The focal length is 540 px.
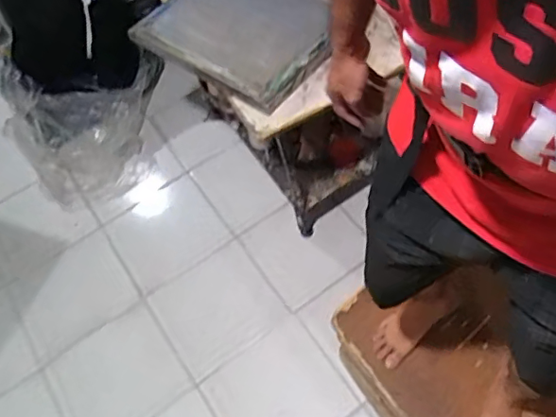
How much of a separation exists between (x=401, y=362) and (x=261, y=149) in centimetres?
110.2

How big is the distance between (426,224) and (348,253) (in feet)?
4.359

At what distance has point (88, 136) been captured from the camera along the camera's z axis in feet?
8.329

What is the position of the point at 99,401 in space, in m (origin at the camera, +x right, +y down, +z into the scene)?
(-0.600, 0.662, 1.991)

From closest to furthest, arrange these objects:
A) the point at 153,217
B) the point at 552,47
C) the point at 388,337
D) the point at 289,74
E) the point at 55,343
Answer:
the point at 552,47 < the point at 388,337 < the point at 289,74 < the point at 55,343 < the point at 153,217

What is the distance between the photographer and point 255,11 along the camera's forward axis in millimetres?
1629

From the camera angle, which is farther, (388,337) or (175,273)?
(175,273)

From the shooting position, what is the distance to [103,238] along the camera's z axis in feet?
7.599

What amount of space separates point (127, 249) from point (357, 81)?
1.744 metres

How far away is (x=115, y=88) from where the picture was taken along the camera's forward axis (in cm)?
250.4

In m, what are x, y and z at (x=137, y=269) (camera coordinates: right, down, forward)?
(-0.534, 0.233, 2.210)

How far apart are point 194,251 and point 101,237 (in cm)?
41.2

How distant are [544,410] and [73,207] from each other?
200.1 centimetres

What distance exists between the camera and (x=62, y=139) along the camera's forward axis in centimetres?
246.7

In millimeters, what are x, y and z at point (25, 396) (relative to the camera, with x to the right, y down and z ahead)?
(-843, 636, 2001)

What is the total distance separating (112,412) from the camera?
1.962 m

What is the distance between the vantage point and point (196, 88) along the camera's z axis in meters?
2.569

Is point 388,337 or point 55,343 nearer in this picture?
point 388,337

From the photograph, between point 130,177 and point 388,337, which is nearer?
point 388,337

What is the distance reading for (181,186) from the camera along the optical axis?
2.372 m

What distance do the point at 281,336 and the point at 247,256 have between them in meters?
0.354

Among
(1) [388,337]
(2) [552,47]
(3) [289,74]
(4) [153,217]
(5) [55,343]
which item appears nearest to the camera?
(2) [552,47]

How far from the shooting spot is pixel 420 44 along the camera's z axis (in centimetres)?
33.5
